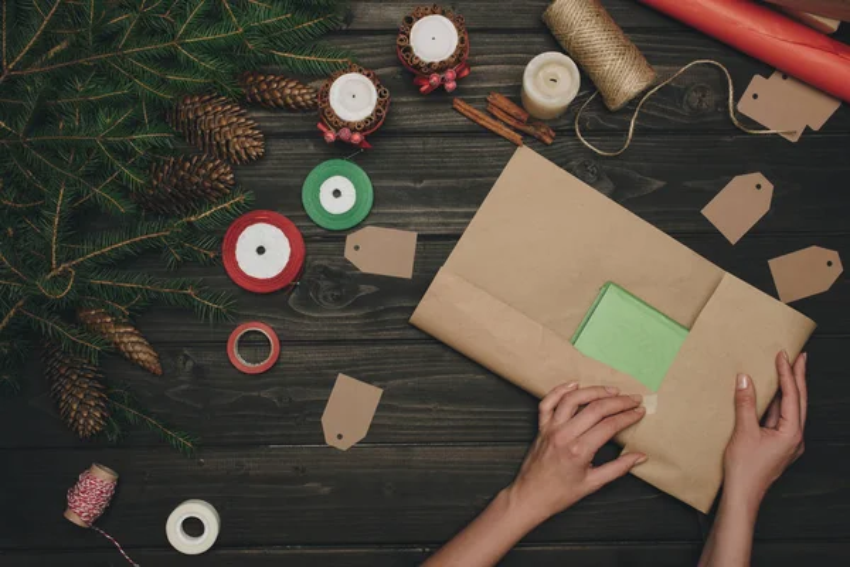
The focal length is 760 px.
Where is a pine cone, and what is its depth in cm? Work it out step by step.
Pixel: (218, 128)
Edges: (176, 107), (264, 150)
Apparent span = sqrt((264 - 176)**2 + (150 - 107)**2) = 98 px
Actual span ~ 10.2 cm
Depth = focal length * actual span / apparent span = 760 * 10.2 / 98 = 79.1 cm
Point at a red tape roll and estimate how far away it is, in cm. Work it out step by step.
Pixel: (257, 250)
Edges: (225, 234), (301, 271)
Apparent span = sqrt((301 - 225)**2 + (271 - 234)**2) = 85 px
Actual span ~ 8.9 cm
Depth = focal length * actual span / apparent span = 760 * 8.9 / 85 = 79.6 cm
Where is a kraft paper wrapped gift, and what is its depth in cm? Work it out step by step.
Pixel: (556, 292)
Edges: (468, 230), (765, 408)
Apparent span = sqrt((765 - 468)**2 + (408 - 230)**2) = 346 px
Actual span ~ 36.3 cm
Depth = focal length * actual span / apparent span = 760 * 36.3 / 346 = 79.7 cm
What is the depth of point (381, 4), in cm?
83.3
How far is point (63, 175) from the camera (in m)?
0.724
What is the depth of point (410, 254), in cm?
81.4
